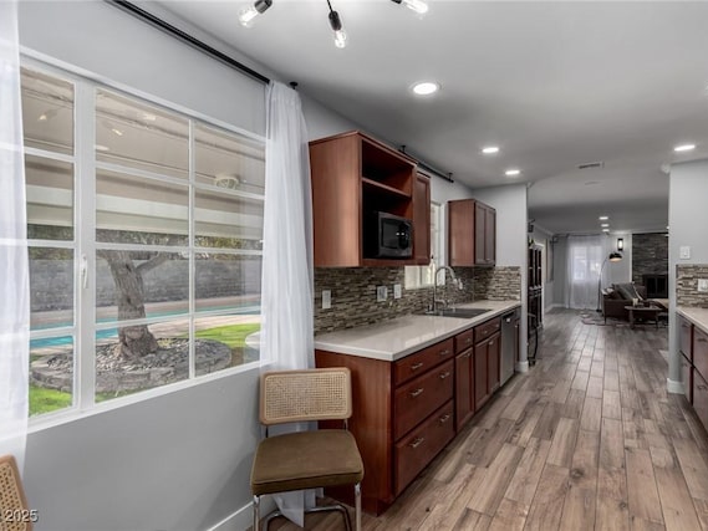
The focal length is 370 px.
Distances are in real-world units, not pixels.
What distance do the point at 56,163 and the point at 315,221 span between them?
1.22 m

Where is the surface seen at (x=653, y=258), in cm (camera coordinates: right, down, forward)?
(833, -20, 999)

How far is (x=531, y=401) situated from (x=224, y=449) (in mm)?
2936

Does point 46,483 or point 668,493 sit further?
point 668,493

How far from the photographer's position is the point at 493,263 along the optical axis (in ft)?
15.1

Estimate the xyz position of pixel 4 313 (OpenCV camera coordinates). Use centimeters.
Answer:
(-100, 14, 109)

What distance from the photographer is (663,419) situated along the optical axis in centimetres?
301

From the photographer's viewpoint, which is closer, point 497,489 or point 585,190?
point 497,489

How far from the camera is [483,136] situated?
2942 millimetres

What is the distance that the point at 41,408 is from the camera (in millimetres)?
1276

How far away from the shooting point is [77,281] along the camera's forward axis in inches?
53.0

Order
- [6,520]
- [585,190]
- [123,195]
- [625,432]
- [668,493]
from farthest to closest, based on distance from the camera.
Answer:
1. [585,190]
2. [625,432]
3. [668,493]
4. [123,195]
5. [6,520]

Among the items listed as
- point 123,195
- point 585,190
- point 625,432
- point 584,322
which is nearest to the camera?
point 123,195

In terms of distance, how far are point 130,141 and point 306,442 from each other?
1520 mm

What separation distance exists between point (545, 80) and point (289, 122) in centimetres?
144

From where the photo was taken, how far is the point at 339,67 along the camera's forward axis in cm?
195

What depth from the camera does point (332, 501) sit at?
2098 millimetres

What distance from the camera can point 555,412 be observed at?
322 cm

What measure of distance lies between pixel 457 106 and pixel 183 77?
1.62 m

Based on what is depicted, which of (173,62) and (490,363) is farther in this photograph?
(490,363)

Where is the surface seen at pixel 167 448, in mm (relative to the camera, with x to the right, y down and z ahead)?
(-764, 752, 1544)

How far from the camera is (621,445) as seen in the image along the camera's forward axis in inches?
102

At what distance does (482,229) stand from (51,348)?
12.9ft
